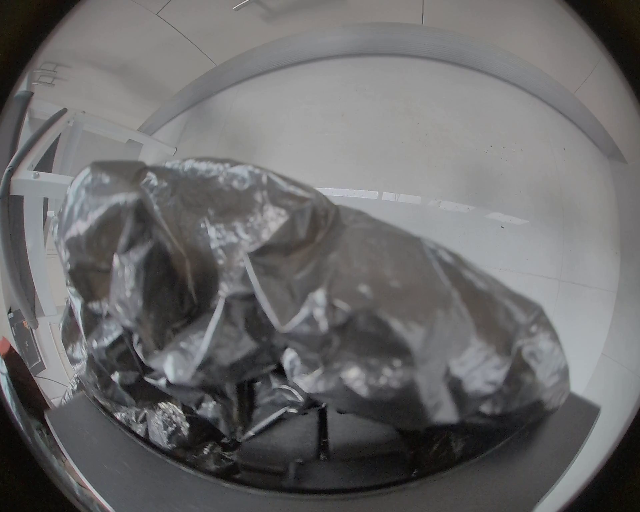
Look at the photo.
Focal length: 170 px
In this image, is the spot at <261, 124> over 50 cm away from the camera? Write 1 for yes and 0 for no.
0
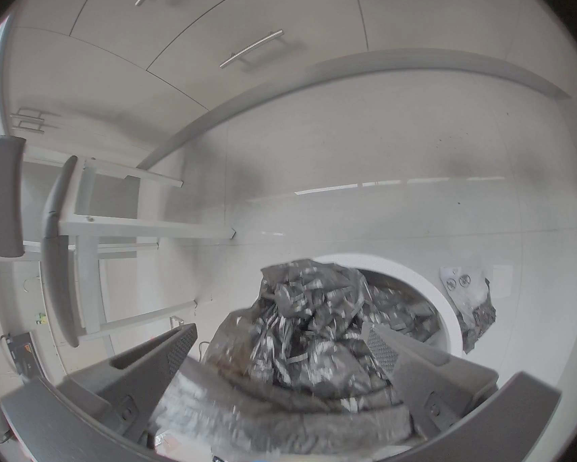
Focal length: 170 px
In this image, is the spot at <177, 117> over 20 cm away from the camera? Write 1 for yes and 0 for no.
1
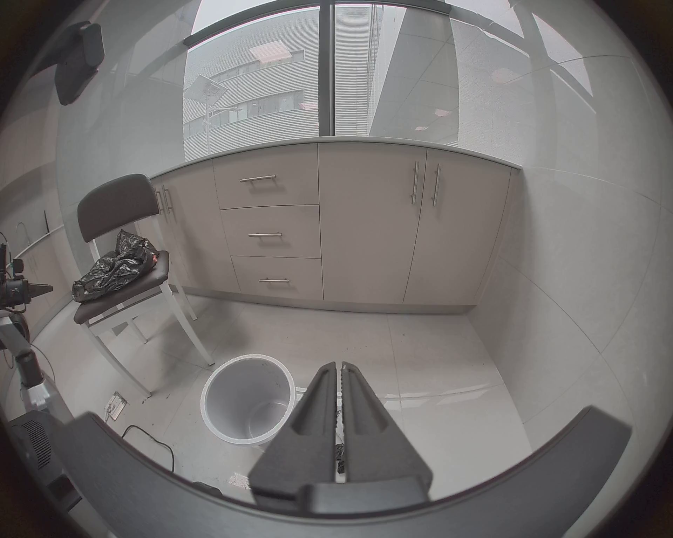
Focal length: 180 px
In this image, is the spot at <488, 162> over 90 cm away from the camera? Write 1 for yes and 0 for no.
0
